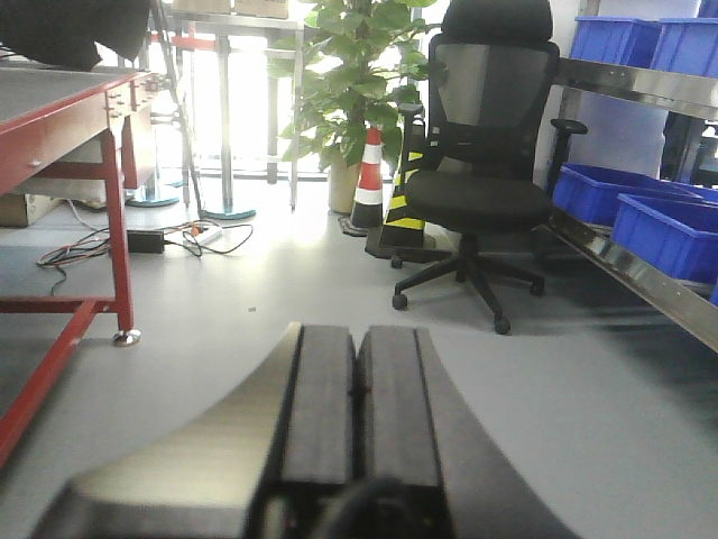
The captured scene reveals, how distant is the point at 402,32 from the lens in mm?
2547

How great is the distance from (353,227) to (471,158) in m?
0.771

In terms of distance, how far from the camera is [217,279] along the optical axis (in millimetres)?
2168

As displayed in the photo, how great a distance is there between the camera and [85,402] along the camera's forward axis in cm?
143.8

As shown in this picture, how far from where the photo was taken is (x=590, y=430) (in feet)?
4.749

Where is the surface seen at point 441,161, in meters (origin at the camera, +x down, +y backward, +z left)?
(-0.325, -2.214, -0.369)

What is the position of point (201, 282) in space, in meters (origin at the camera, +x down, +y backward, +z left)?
(0.154, -2.129, 0.568)

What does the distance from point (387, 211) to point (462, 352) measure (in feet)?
2.775

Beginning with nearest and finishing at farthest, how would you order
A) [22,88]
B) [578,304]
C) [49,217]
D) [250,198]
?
[22,88], [578,304], [49,217], [250,198]

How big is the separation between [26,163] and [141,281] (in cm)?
121.6

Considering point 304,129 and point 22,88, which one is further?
point 304,129

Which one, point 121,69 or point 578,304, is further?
point 578,304

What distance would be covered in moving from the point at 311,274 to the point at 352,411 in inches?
85.17

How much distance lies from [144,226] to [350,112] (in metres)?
1.142

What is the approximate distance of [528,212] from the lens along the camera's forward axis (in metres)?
1.742

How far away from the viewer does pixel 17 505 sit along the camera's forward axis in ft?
3.693

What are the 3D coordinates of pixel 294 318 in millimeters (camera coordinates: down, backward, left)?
(263, -1912, 189)

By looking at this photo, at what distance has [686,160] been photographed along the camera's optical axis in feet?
7.919

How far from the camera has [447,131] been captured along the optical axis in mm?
2156

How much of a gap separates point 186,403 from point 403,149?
3.763 feet

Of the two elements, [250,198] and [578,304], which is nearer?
[578,304]

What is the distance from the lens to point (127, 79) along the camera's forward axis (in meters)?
1.642

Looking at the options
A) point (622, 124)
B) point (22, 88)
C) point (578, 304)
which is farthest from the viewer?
point (622, 124)
